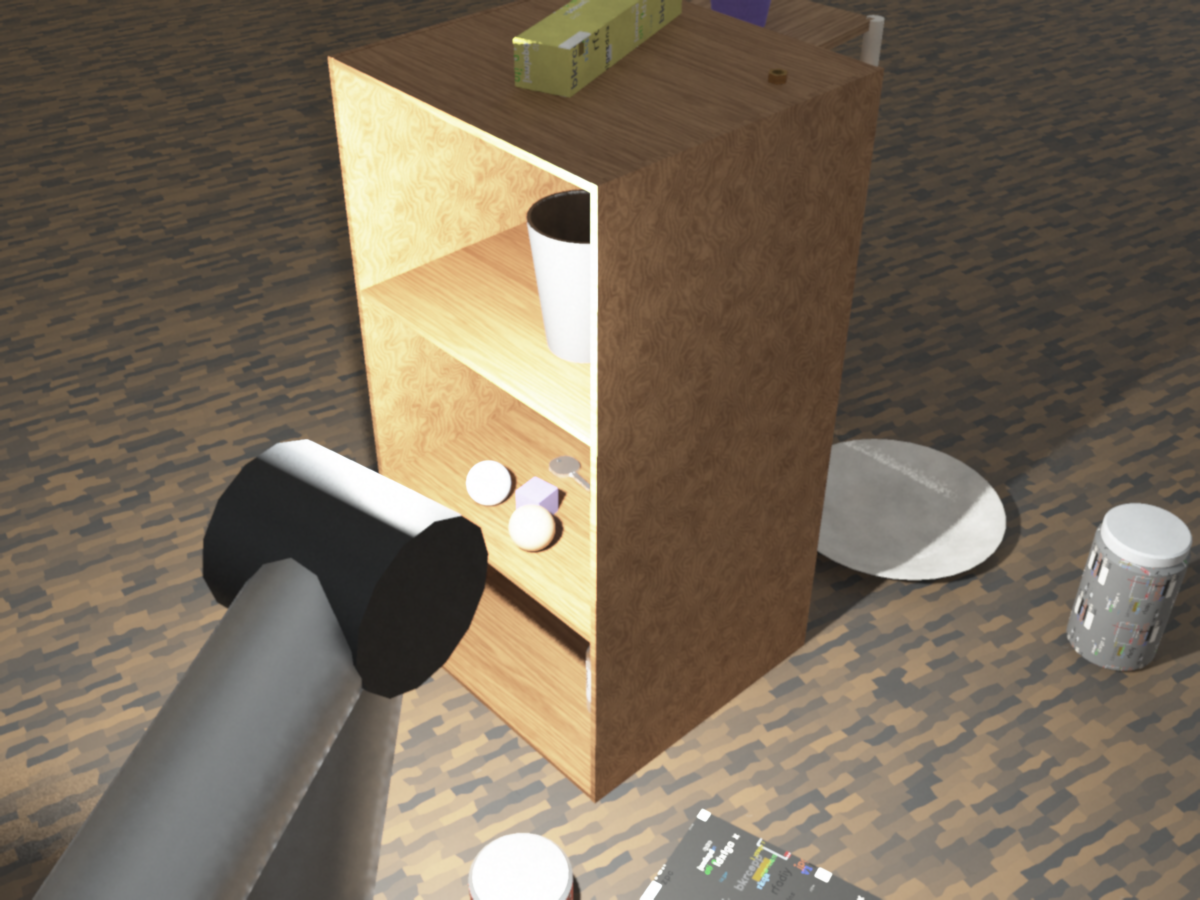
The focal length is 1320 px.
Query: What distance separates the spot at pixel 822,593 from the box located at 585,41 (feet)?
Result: 2
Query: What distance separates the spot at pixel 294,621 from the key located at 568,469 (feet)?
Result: 2
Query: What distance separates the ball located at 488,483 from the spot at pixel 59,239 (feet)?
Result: 4
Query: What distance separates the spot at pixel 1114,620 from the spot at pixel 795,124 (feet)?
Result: 2
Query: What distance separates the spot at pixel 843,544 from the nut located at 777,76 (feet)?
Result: 2
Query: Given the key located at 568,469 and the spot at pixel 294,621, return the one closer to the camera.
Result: spot at pixel 294,621
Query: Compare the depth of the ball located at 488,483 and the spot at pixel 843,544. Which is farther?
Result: spot at pixel 843,544
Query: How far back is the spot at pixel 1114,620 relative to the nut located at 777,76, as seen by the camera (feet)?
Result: 1
